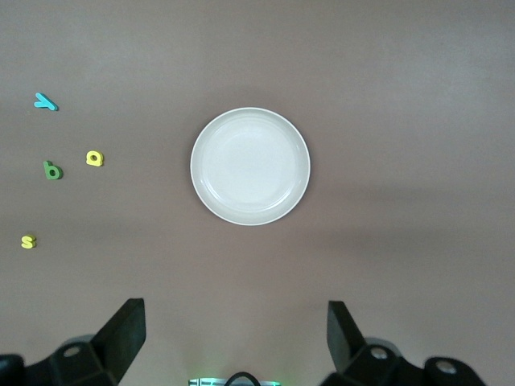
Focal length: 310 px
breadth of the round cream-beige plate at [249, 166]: 20.0 cm.
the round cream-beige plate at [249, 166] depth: 53.4 cm.
